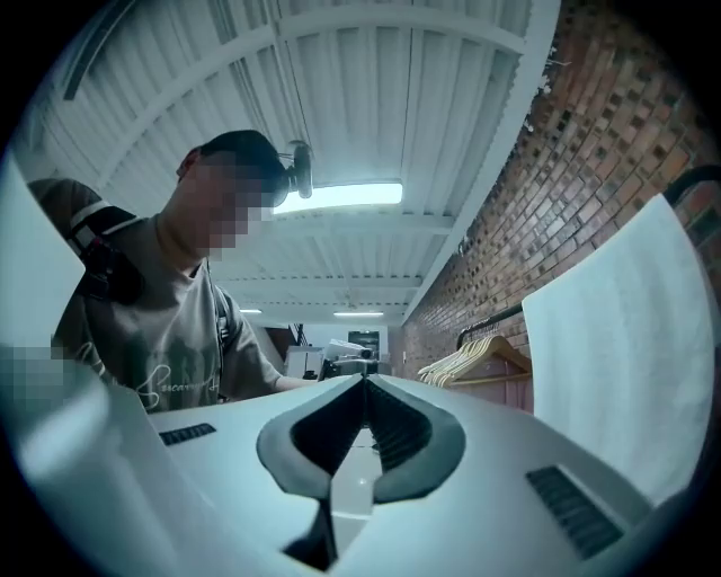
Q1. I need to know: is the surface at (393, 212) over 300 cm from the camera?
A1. Nope.

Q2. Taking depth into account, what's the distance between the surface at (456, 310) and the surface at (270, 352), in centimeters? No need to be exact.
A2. 673 cm.

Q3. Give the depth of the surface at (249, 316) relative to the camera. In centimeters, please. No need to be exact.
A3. 481 cm.

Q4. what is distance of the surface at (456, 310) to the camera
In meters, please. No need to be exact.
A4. 1.58 m.

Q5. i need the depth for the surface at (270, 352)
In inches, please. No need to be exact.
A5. 236 in.

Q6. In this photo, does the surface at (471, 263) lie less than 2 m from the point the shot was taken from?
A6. Yep.

